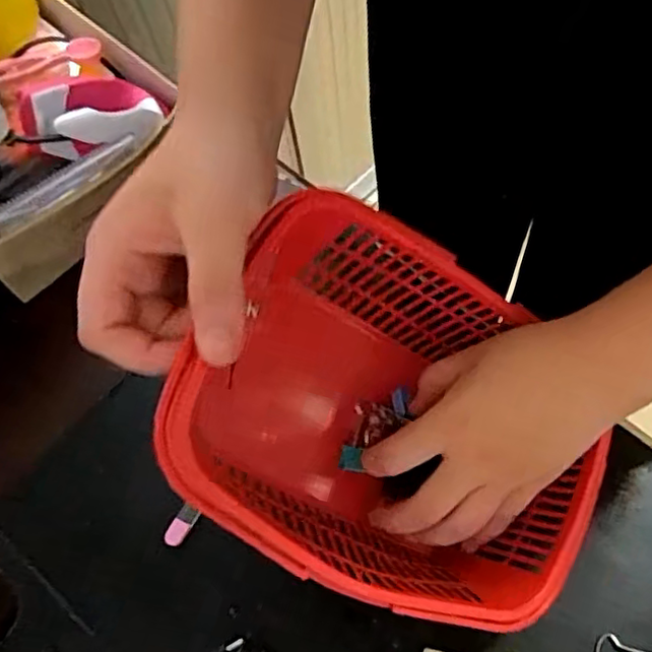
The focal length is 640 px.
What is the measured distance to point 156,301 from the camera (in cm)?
27.6

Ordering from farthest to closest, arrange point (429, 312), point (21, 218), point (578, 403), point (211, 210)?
point (21, 218) → point (429, 312) → point (578, 403) → point (211, 210)

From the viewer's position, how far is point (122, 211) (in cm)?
26.9

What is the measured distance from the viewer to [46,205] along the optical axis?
0.43 meters

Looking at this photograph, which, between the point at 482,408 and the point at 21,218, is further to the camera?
the point at 21,218

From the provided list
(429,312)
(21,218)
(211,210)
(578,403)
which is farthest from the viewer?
(21,218)

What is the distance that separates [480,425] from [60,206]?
0.986ft

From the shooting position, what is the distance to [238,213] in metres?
0.26

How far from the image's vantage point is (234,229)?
26.0 cm

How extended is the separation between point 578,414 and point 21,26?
1.586 ft

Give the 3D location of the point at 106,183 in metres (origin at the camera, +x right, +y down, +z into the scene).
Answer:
(-0.138, -0.089, 0.450)

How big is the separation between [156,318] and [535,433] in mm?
179

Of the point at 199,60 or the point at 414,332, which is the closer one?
the point at 199,60

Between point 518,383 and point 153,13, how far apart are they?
0.61 metres

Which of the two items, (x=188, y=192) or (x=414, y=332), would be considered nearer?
(x=188, y=192)

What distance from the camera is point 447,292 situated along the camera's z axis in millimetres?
326

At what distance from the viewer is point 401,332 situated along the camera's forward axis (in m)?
0.37

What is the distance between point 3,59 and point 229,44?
282 mm

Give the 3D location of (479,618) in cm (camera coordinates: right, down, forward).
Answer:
(7.3, 13.9, 27.9)

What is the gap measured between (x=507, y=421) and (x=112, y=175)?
30.7 centimetres

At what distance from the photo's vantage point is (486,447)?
0.30 metres

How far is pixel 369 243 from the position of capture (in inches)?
12.36

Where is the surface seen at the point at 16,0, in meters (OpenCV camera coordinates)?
(-0.214, -0.227, 0.518)
